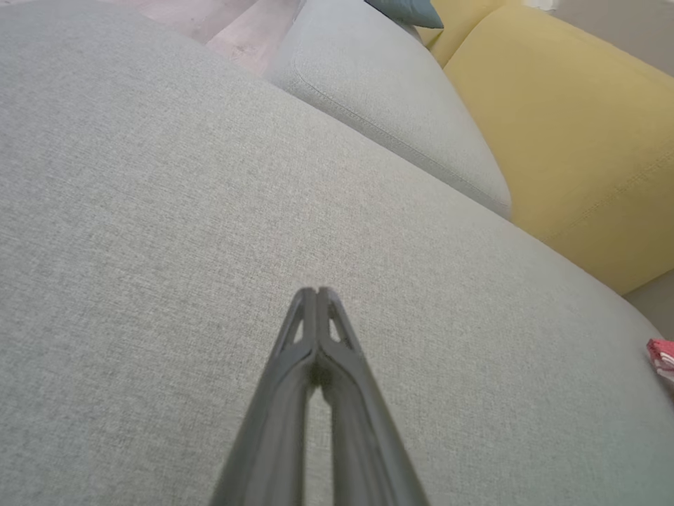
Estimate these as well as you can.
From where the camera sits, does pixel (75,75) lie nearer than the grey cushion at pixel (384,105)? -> Yes.
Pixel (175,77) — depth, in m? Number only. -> 0.294
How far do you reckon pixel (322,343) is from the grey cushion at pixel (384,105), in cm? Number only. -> 63.5
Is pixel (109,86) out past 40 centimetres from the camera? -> No.
